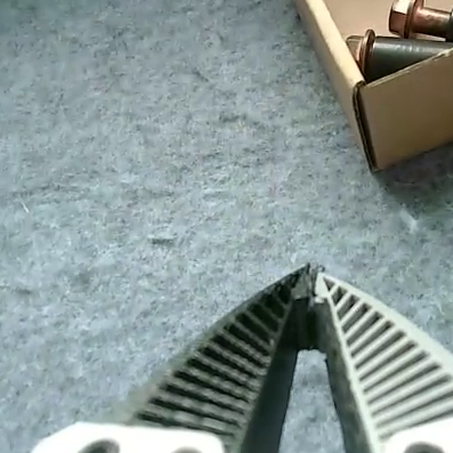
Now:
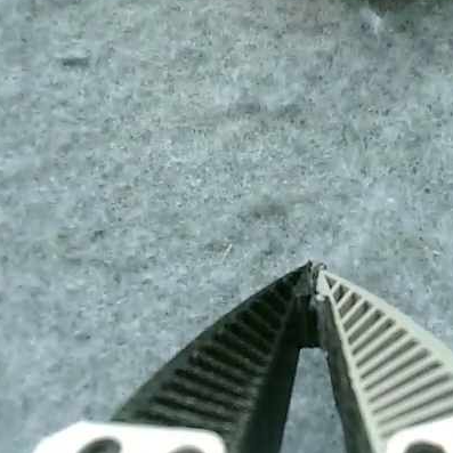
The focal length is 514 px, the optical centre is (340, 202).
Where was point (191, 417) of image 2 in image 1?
on the gripper
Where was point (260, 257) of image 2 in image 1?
[306, 424]
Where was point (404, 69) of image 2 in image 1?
[435, 260]
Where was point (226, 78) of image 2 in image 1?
[286, 260]
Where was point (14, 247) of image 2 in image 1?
[87, 402]
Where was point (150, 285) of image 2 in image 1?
hidden
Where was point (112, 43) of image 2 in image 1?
[194, 228]
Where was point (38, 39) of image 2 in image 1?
[134, 222]
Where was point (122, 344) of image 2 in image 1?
out of view
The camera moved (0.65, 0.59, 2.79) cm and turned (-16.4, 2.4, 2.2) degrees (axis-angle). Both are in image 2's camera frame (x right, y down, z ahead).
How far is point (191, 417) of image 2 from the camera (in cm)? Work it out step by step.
In image 1: it moves with the camera, so can't triangulate
Depth by eye: about 8.3 cm
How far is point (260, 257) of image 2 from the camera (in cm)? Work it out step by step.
In image 1: (306, 424)
Lens distortion: small
Corrected for the turn = (306, 424) rotated by (16.4, -2.4, -2.2) degrees = (293, 267)
Disparity in x = 293 - 260 = 33 px
Pixels from centre = 293 - 340 = -47 px
Depth = (focal length * move right - pixels from centre * move ahead) / disparity = (514 * 0.65 - (-47) * 2.79) / 33 = (334.1 - (-131.13)) / 33 = 465.23 / 33 = 14.1 cm
